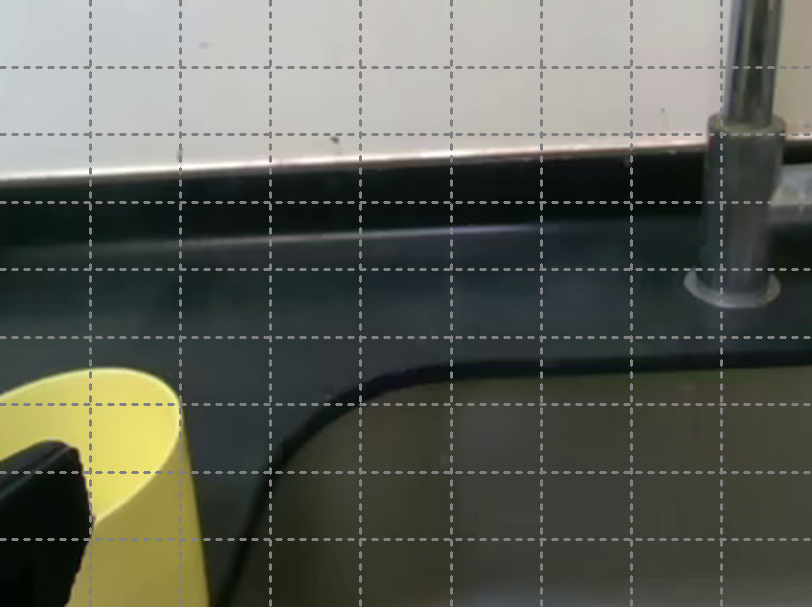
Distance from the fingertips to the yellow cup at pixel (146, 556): one hundred seventy-eight millimetres.
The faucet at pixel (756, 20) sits three hundred fifty-seven millimetres from the camera.
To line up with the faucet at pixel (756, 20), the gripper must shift right.
